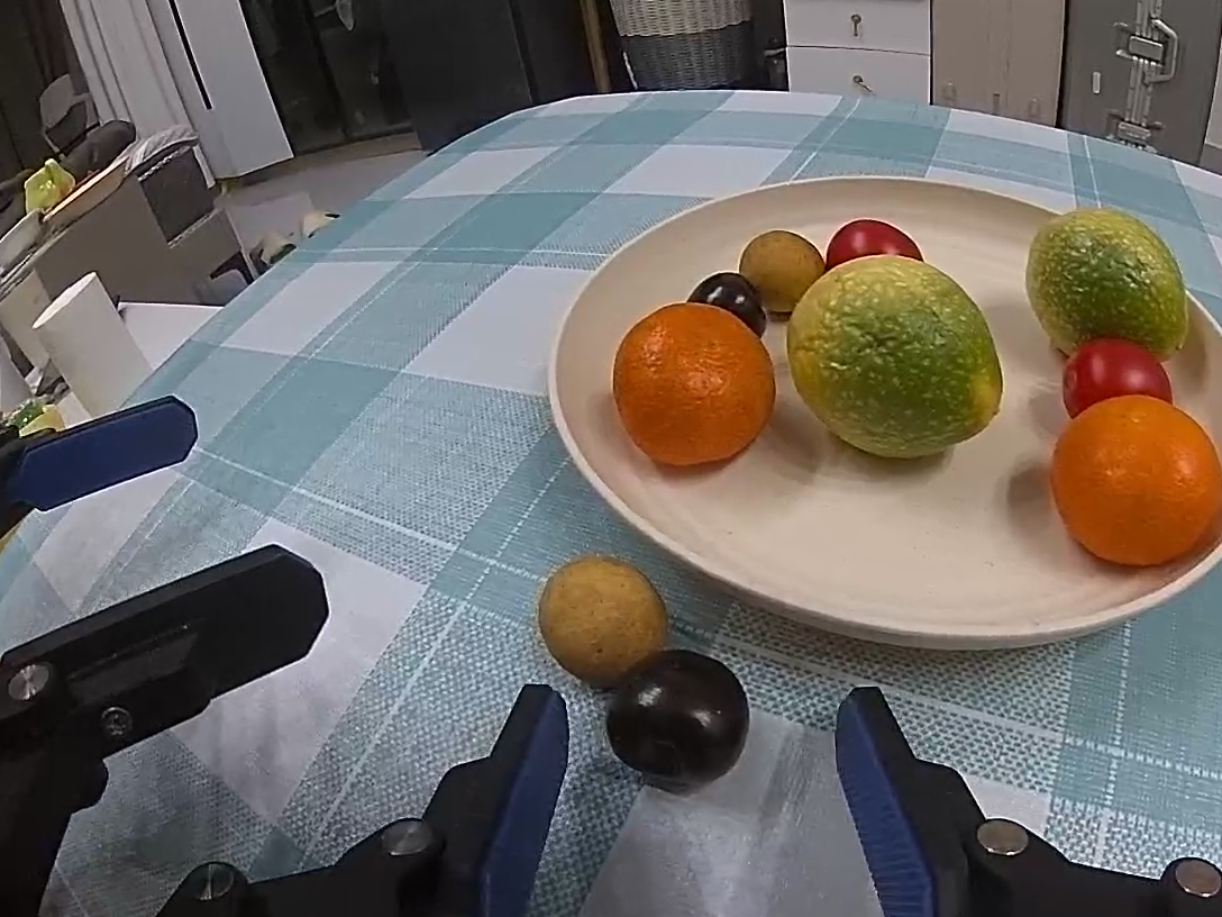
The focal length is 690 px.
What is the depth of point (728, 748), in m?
0.12
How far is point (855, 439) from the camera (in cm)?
16.1
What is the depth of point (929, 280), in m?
0.14
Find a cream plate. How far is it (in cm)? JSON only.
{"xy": [891, 570], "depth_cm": 15.2}
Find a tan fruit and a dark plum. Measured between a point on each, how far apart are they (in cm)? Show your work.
Tan fruit: at (600, 619), depth ≈ 13.2 cm
Dark plum: at (677, 719), depth ≈ 11.5 cm
Difference in the image plane ≈ 2.2 cm
Depth difference = 13.2 - 11.5 = 1.7 cm
Straight-line distance = sqrt(difference in the image plane^2 + depth difference^2) = sqrt(2.2^2 + 1.7^2) = 2.8 cm
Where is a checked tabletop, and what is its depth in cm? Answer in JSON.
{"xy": [1172, 773], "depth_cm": 11.4}
